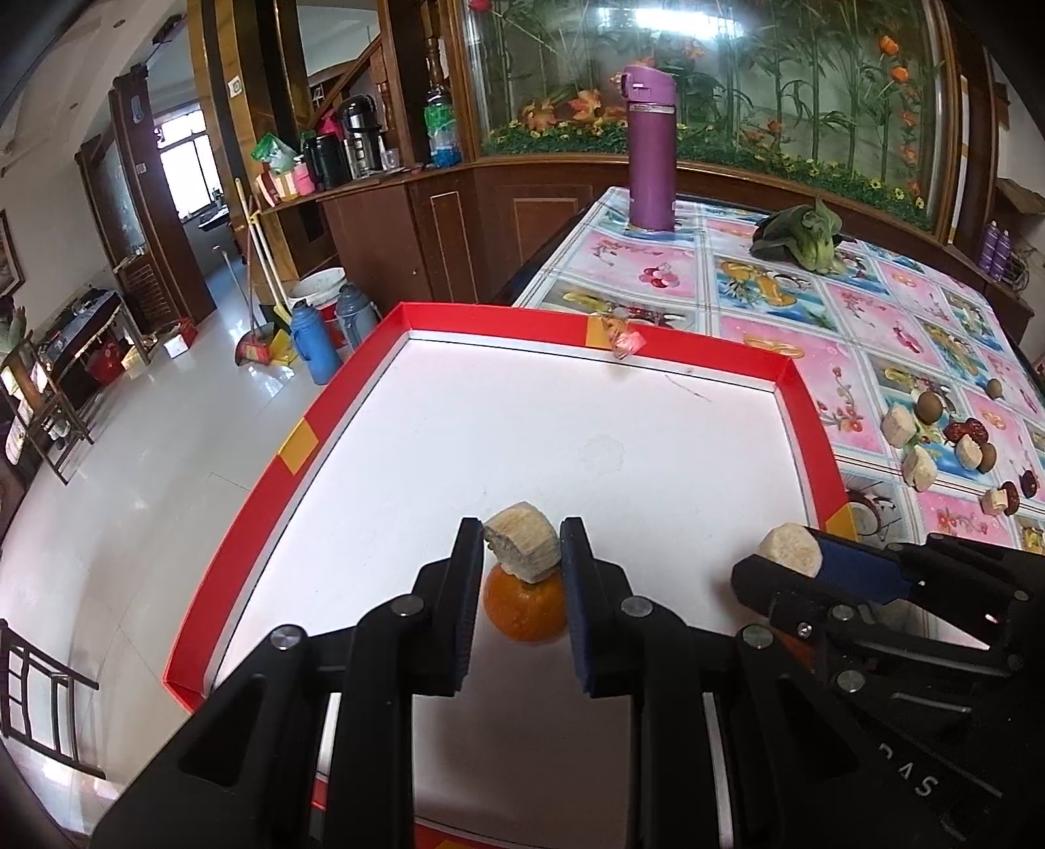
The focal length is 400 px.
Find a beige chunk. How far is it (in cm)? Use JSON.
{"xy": [524, 541], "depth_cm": 11.0}
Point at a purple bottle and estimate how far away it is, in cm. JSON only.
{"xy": [651, 181], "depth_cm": 41.2}
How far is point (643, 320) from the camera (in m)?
0.299
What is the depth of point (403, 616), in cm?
7.4
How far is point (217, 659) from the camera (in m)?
0.118
